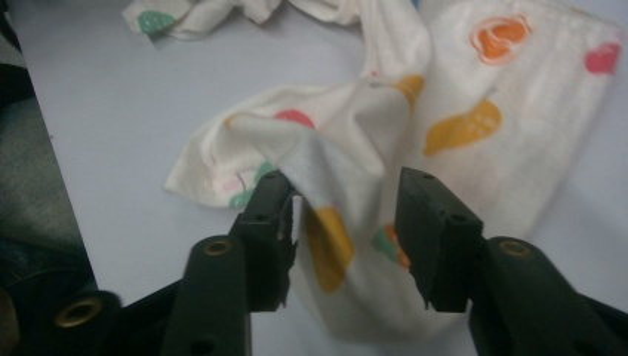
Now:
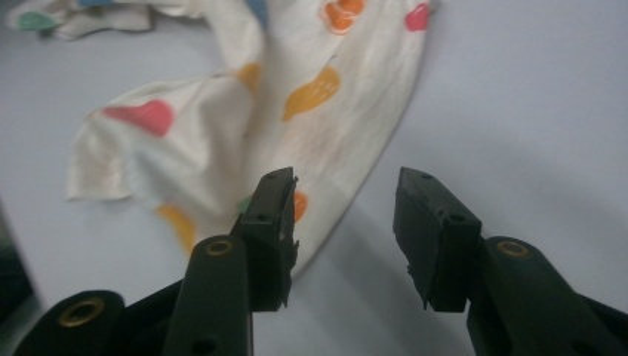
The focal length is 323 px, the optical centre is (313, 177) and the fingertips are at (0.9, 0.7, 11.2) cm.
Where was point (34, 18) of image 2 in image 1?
[153, 17]
